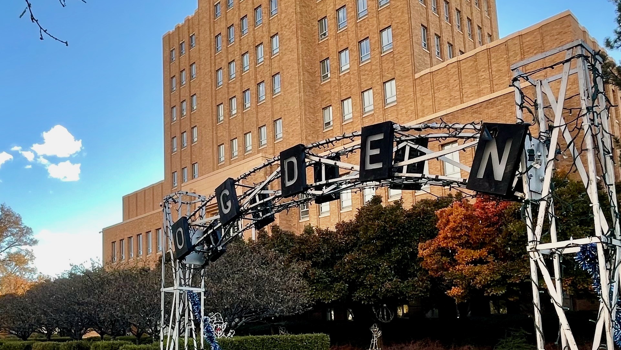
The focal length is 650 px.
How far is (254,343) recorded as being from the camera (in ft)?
51.4

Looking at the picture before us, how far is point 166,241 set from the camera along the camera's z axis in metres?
7.33

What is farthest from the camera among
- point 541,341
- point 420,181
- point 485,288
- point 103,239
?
point 103,239

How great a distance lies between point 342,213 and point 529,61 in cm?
2933

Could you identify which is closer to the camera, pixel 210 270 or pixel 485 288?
pixel 210 270

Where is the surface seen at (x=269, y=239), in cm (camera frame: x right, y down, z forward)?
(-195, 290, 2978)

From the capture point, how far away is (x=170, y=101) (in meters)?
52.8

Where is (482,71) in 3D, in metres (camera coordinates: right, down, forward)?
(7.69, -4.73, 30.67)

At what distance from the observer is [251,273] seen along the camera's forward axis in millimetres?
18771

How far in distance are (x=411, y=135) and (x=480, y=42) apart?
37.4m

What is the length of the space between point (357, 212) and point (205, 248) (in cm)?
2088

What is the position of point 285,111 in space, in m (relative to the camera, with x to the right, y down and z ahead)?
(-1.62, -3.85, 39.45)

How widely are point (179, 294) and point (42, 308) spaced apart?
15188mm

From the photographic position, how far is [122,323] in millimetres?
17136

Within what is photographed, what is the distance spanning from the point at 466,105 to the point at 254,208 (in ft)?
80.8

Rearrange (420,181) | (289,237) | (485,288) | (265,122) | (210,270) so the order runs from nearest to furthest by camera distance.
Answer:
(420,181) → (210,270) → (485,288) → (289,237) → (265,122)

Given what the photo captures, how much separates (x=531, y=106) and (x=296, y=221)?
3126 cm

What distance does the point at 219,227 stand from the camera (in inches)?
282

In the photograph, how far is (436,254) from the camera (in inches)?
926

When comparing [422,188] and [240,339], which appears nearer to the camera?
[422,188]

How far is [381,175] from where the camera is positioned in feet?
19.1

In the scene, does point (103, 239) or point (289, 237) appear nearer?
point (289, 237)

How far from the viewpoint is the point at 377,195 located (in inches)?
1145
